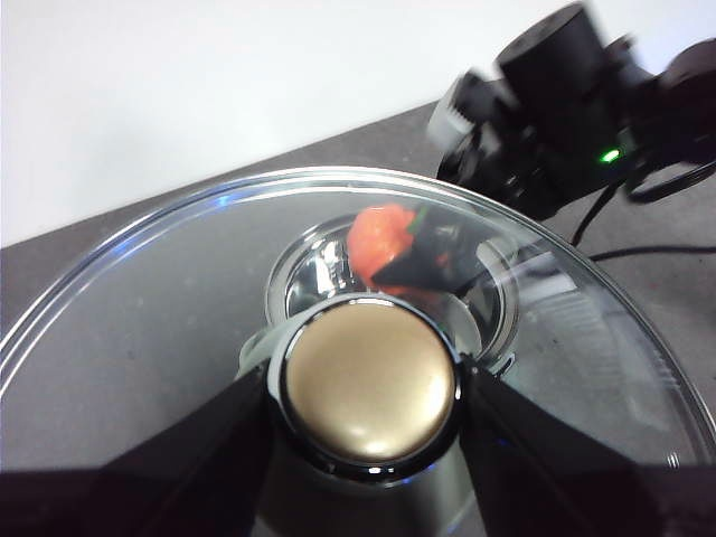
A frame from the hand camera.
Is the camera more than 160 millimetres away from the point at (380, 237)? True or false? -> true
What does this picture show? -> A clear glass lid with a round tan-topped knob is seen close up from above, with a shiny metal bowl, an orange-red object and a black robot arm beyond it on a grey surface.
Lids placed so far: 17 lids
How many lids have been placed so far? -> 17 lids
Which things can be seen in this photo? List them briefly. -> glass lid with knob, shiny metal bowl, orange-red object, black robot arm, cable, grey surface
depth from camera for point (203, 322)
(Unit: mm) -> Its depth is about 197 millimetres.
